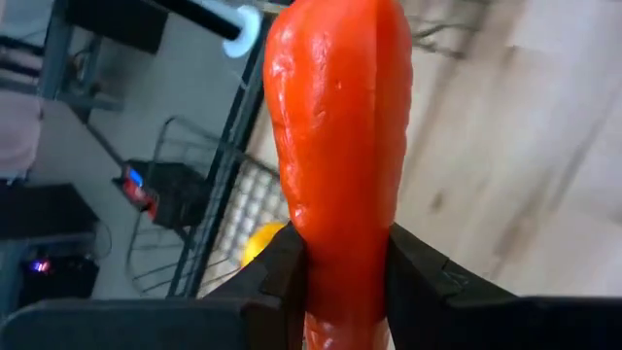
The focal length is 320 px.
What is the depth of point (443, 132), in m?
0.305
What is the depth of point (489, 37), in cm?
28.6
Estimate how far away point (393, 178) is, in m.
0.083
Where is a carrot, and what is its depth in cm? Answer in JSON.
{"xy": [337, 68], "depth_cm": 7.0}
